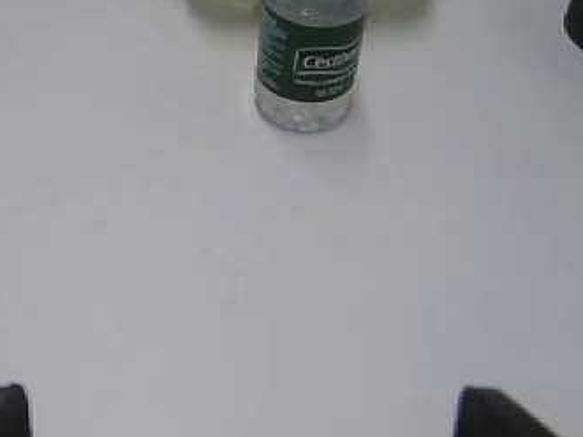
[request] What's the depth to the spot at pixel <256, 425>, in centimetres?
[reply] about 37.7 centimetres
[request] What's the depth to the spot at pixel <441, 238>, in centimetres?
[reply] about 46.3 centimetres
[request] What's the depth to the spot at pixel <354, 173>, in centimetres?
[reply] about 48.9 centimetres
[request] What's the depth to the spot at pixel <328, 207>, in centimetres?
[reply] about 46.9 centimetres
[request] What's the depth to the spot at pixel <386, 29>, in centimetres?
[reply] about 58.3 centimetres
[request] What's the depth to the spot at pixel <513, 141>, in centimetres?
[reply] about 51.9 centimetres
